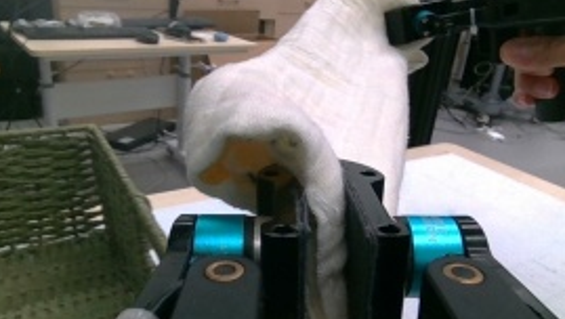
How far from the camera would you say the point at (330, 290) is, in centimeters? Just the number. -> 8.8
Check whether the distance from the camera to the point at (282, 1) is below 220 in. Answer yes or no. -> yes
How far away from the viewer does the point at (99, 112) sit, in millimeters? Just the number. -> 1930
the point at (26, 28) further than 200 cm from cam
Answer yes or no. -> no
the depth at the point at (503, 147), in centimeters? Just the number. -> 303.2
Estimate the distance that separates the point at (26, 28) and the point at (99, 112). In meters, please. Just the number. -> 0.473
